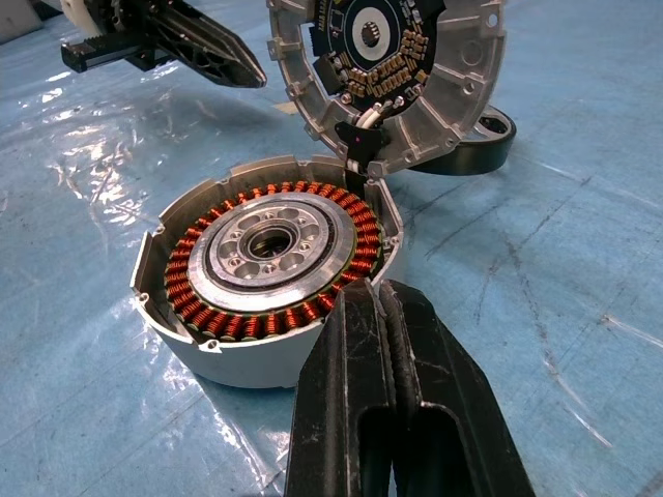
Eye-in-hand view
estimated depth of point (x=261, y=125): 26.5 cm
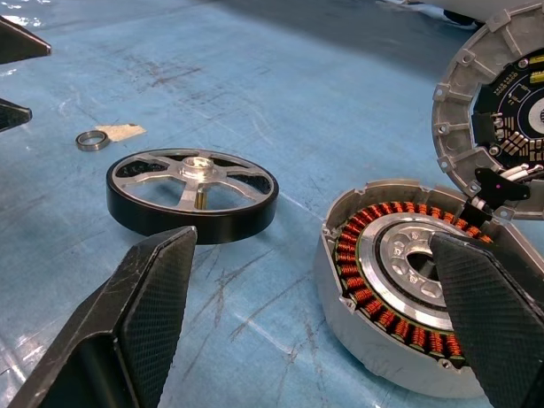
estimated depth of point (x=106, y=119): 26.3 cm
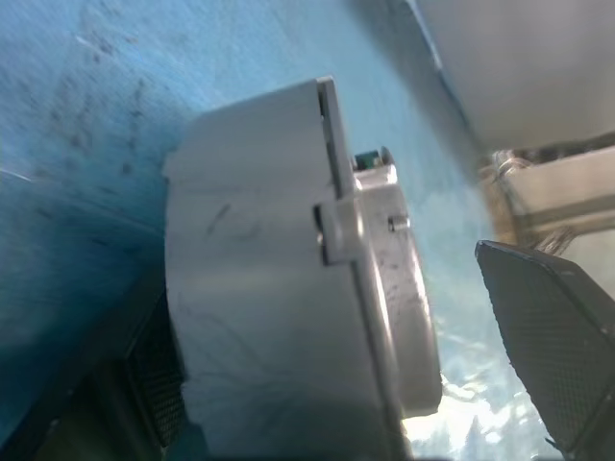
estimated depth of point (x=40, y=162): 7.8 cm
